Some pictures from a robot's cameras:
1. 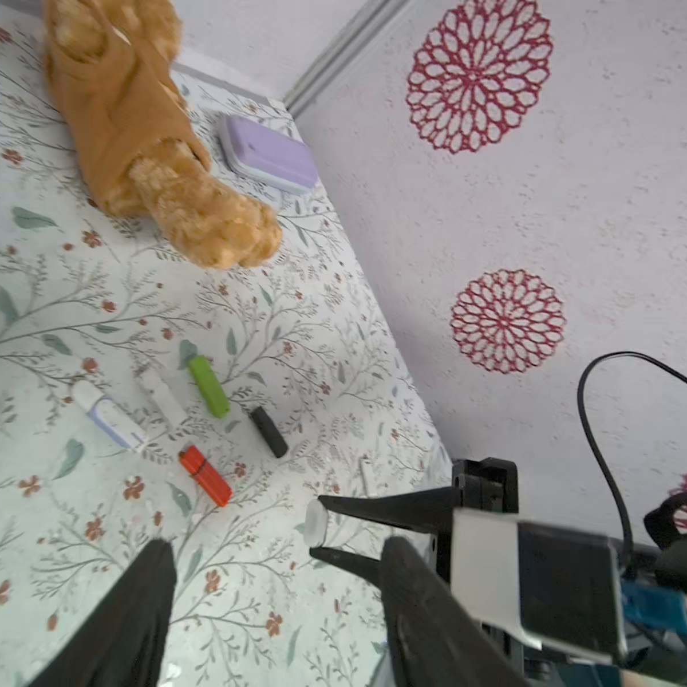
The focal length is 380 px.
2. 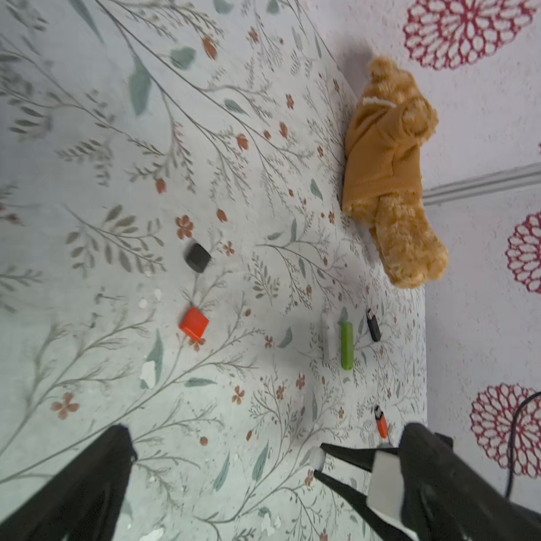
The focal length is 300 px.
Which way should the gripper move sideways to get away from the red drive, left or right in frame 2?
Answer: left
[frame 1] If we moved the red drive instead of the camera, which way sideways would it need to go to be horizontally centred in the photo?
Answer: right
